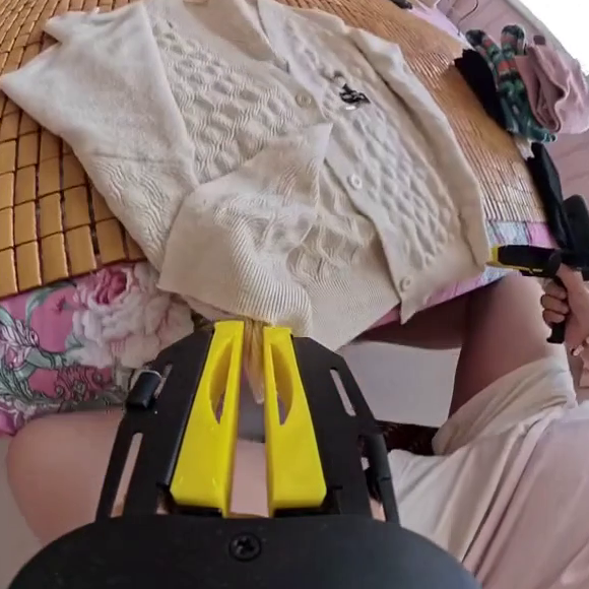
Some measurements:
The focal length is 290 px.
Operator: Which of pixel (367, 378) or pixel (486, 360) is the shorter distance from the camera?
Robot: pixel (486, 360)
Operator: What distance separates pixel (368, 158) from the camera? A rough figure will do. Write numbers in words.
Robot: three hundred twenty-five millimetres
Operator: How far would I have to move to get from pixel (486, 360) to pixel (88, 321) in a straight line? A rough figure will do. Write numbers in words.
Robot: five hundred thirty millimetres
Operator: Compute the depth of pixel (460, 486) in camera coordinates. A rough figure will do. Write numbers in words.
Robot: one hundred ninety-three millimetres
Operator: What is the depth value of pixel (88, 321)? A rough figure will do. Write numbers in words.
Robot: one hundred eighty-four millimetres
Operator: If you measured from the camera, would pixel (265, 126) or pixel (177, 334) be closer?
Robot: pixel (177, 334)
